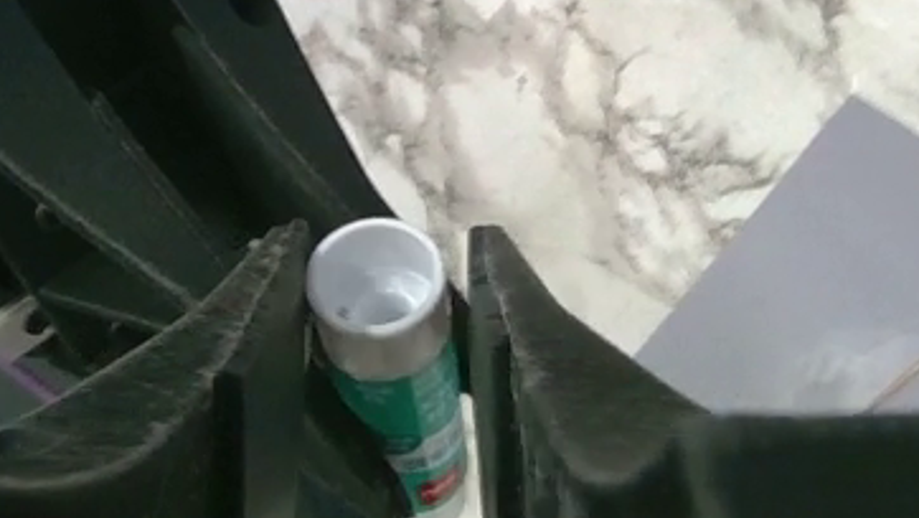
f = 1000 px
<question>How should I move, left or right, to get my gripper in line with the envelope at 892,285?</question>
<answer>Right</answer>
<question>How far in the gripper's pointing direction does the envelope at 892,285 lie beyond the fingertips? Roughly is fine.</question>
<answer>112 mm</answer>
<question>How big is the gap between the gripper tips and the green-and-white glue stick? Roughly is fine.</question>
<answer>16 mm</answer>
